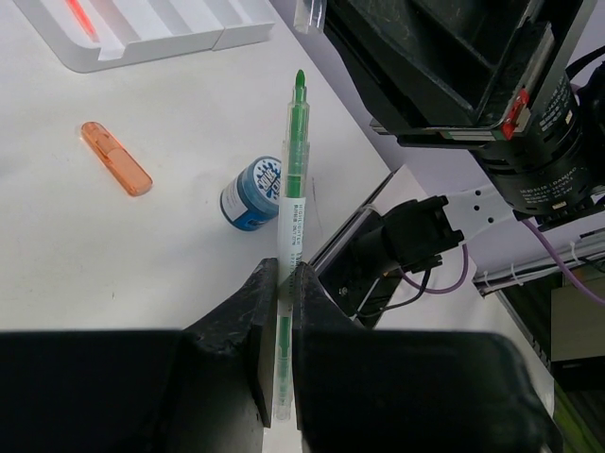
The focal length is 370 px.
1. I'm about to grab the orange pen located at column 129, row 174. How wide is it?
1.0 inches.
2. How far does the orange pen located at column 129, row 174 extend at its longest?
3.4 inches.
